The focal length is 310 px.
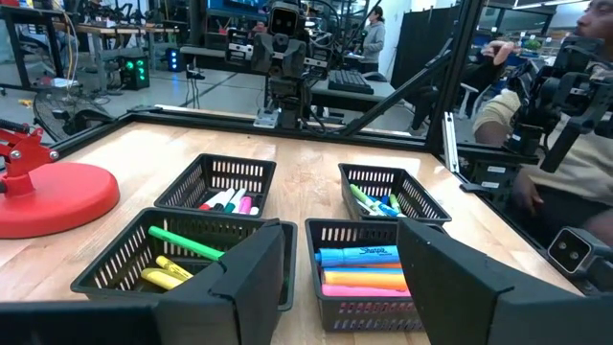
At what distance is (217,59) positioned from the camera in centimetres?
104.7

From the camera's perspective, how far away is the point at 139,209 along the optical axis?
0.396 meters

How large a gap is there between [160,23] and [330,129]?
12.697ft

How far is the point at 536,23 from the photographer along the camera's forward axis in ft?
9.428

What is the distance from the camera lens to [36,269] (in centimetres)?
28.5

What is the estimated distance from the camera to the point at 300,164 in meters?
0.596

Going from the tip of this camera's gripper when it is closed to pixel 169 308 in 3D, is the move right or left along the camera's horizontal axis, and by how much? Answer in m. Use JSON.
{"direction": "left", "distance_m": 0.027}

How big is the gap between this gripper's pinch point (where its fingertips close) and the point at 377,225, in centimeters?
23.6

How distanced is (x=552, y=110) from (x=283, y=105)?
0.577m

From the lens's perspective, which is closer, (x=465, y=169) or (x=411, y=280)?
(x=411, y=280)

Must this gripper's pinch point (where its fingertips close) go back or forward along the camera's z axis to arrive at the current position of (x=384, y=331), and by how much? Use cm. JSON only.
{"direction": "forward", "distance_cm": 16.2}

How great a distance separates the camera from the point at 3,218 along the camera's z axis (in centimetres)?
31.2

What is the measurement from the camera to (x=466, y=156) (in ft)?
2.416

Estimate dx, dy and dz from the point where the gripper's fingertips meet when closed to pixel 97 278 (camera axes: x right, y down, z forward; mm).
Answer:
(-166, 56, 116)

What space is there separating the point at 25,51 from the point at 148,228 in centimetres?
438.4

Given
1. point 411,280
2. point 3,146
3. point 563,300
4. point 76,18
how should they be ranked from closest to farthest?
point 563,300 → point 411,280 → point 3,146 → point 76,18

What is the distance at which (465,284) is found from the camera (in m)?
0.066

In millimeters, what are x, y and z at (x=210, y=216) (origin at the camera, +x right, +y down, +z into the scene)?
(-98, 40, 306)

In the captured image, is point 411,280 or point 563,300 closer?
point 563,300

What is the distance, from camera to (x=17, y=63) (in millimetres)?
3223

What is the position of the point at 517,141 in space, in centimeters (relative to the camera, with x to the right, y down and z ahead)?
(51.0, -8.5, 75.3)

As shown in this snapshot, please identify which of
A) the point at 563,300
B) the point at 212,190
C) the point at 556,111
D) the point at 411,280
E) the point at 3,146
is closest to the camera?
the point at 563,300

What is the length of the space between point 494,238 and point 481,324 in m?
0.435

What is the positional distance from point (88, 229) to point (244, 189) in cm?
19.3

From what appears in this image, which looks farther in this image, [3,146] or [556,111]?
[556,111]

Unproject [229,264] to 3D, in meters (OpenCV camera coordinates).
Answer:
(-0.019, 0.021, 0.072)

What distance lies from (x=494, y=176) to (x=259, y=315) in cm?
83.2
